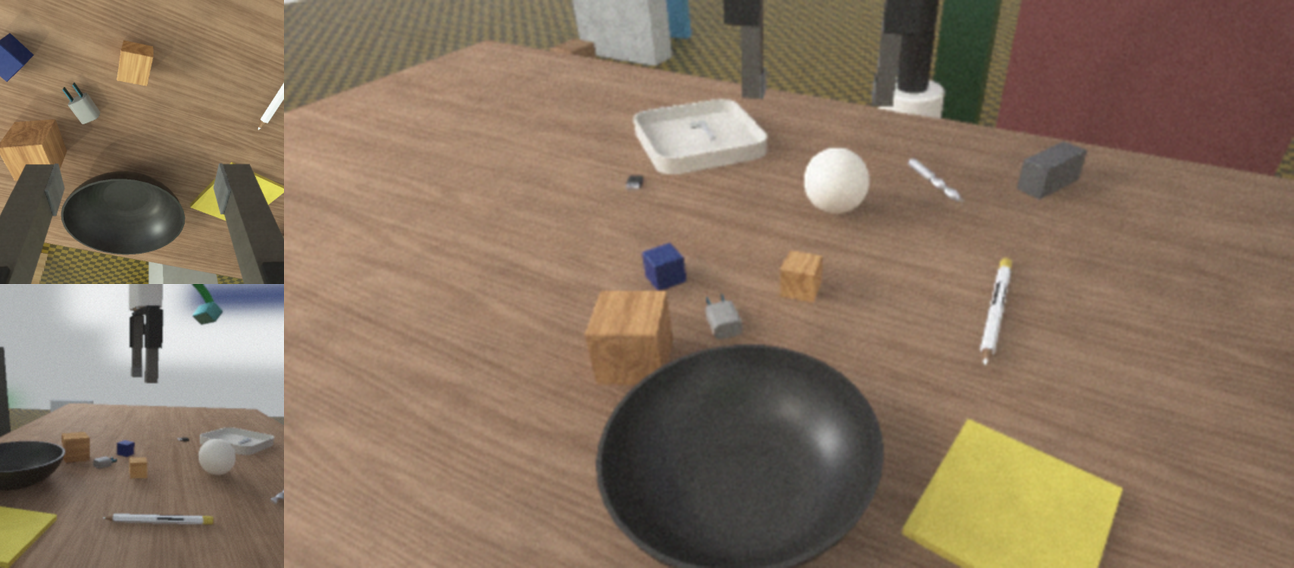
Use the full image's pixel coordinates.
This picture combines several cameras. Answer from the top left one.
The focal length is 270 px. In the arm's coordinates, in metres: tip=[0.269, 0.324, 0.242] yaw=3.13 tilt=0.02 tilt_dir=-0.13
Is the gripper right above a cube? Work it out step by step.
Cube: pixel (135, 63)
Spot straight below the gripper: (144, 65)
Offset right in the image ≈ -0.009 m
Offset up in the image ≈ 0.002 m
Image right, in the arm's axes = (cos(yaw), sin(yaw)) = (cos(3.13), sin(3.13)) = (-1.000, 0.012)
Image up, in the arm's axes = (-sin(yaw), cos(yaw)) = (-0.012, -1.000)
Move = offset right × image right + offset up × image up = -0.009 × (-1.000, 0.012) + 0.002 × (-0.012, -1.000) = (0.009, -0.002) m
Target = tip + move = (0.269, 0.324) + (0.009, -0.002) = (0.278, 0.322) m
Distance to move = √(0.009² + (-0.002)²) = 0.009 m
Lined up (within 0.02 m)? 0.009 < 0.02, so yes
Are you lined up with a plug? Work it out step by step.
Plug: pixel (83, 105)
Spot straight below the gripper: (144, 65)
Offset right in the image ≈ -0.066 m
Offset up in the image ≈ -0.054 m
Image right, in the arm's axes = (cos(yaw), sin(yaw)) = (cos(3.13), sin(3.13)) = (-1.000, 0.012)
Image up, in the arm's axes = (-sin(yaw), cos(yaw)) = (-0.012, -1.000)
Move = offset right × image right + offset up × image up = -0.066 × (-1.000, 0.012) + (-0.054) × (-0.012, -1.000) = (0.067, 0.053) m
Target = tip + move = (0.269, 0.324) + (0.067, 0.053) = (0.336, 0.377) m
Distance to move = √(0.067² + 0.053²) = 0.085 m
Lined up (within 0.02 m)? 0.085 ≥ 0.02, so no
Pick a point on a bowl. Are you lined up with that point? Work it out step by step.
Bowl: pixel (122, 213)
Spot straight below the gripper: (144, 65)
Offset right in the image ≈ -0.032 m
Offset up in the image ≈ -0.257 m
Image right, in the arm's axes = (cos(yaw), sin(yaw)) = (cos(3.13), sin(3.13)) = (-1.000, 0.012)
Image up, in the arm's axes = (-sin(yaw), cos(yaw)) = (-0.012, -1.000)
Move = offset right × image right + offset up × image up = -0.032 × (-1.000, 0.012) + (-0.257) × (-0.012, -1.000) = (0.035, 0.257) m
Target = tip + move = (0.269, 0.324) + (0.035, 0.257) = (0.304, 0.581) m
Distance to move = √(0.035² + 0.257²) = 0.259 m
Lined up (within 0.02 m)? 0.259 ≥ 0.02, so no
